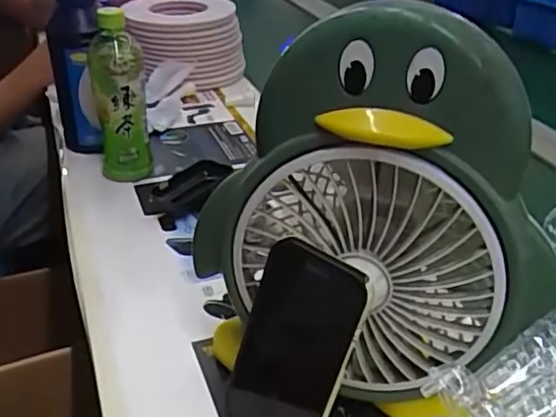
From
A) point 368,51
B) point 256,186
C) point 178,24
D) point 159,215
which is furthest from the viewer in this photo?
point 178,24

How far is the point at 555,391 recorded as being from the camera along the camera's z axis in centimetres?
34.2

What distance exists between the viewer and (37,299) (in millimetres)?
1172

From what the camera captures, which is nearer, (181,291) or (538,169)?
(181,291)

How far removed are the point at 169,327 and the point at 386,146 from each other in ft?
1.03

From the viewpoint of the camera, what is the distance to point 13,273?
3.836ft

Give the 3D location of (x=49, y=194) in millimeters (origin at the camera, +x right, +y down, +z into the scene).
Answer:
(-433, -26, 1149)

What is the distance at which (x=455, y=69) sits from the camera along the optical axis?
346 mm

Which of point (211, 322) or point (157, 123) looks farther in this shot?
point (157, 123)

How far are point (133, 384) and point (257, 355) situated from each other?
22.4 centimetres

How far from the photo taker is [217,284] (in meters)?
0.60

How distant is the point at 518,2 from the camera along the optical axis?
1252 mm

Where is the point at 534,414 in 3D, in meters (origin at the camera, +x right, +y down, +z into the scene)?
(0.143, 0.115, 0.343)

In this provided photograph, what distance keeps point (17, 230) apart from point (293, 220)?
2.962 ft

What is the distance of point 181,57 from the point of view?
41.38 inches

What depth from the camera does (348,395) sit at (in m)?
0.46

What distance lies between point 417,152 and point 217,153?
1.660 ft

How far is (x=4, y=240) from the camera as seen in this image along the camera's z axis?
1164 millimetres

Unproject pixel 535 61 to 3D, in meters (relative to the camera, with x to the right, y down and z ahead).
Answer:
(0.554, -0.317, 1.325)

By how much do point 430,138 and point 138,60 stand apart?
1.476ft

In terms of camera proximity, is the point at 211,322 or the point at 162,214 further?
the point at 162,214

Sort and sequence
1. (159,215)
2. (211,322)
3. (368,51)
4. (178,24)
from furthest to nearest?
(178,24), (159,215), (211,322), (368,51)

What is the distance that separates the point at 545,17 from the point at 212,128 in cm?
76.2
